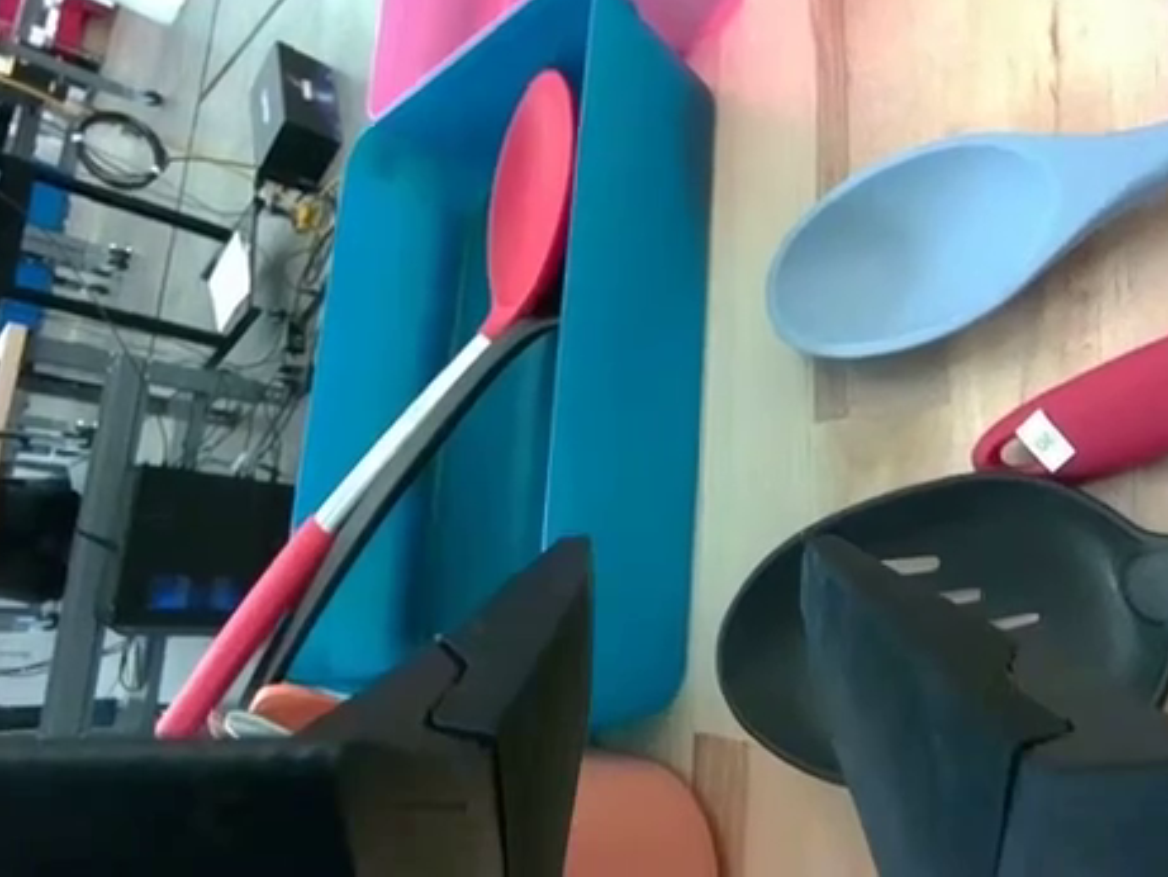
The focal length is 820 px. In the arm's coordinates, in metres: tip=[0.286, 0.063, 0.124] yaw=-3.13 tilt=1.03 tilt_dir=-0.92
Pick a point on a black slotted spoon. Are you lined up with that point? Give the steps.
Black slotted spoon: at (1100, 586)
Where the gripper would land if lowered straight down: (1053, 661)
Error right in the image ≈ 0.018 m
Error up in the image ≈ 0.012 m
Image right, in the arm's axes = (cos(yaw), sin(yaw)) = (cos(-3.13), sin(-3.13)) = (-1.000, -0.012)
Image up, in the arm's axes = (-sin(yaw), cos(yaw)) = (0.012, -1.000)
Move = error right × image right + error up × image up = 0.018 × (-1.000, -0.012) + 0.012 × (0.012, -1.000) = (-0.018, -0.012) m
Target = tip + move = (0.286, 0.063) + (-0.018, -0.012) = (0.268, 0.051) m
Distance to move = √((-0.018)² + (-0.012)²) = 0.022 m
Lined up (within 0.02 m)? 0.022 ≥ 0.02, so no
